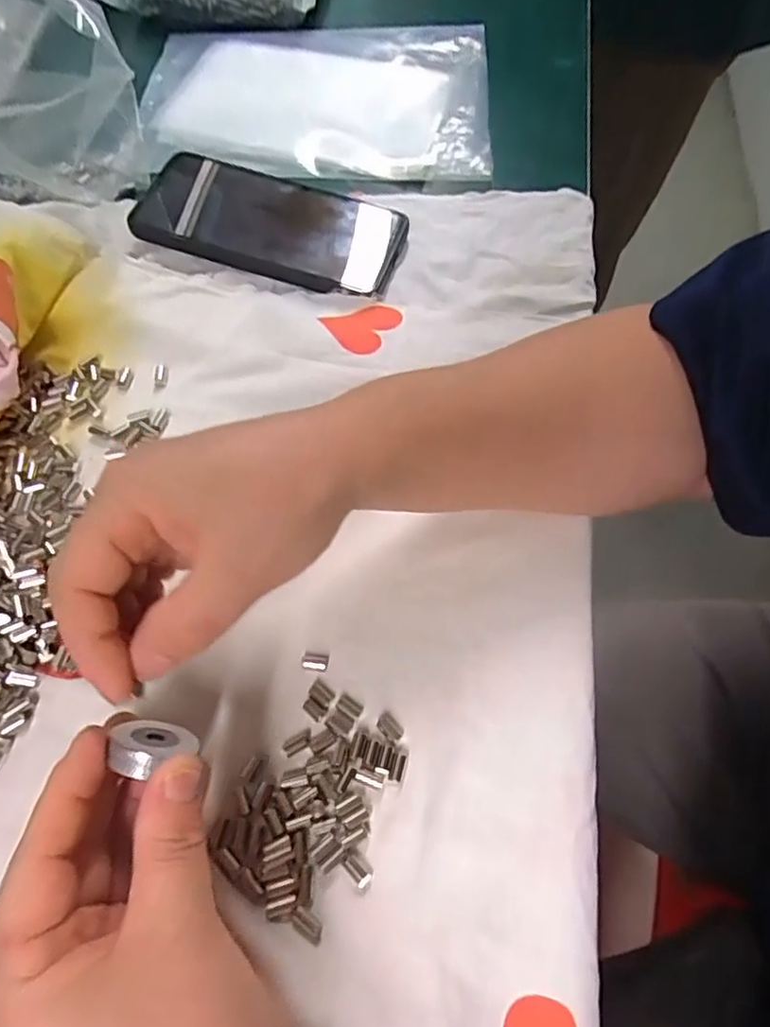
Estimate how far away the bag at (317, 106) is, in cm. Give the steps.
Endpoints: (140, 106), (487, 106)
Actual size: about 25.9 cm
Size in pixels = 487 - 140 = 347 px
Focal length: about 620 px
Depth = focal length * actual size / size in pixels = 620 * 25.9 / 347 = 46.3 cm
